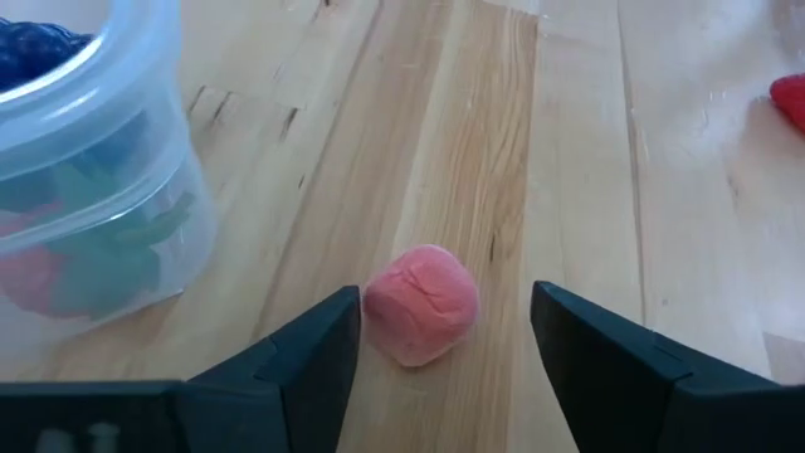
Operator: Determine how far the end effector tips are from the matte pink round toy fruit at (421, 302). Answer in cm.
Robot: 0.6 cm
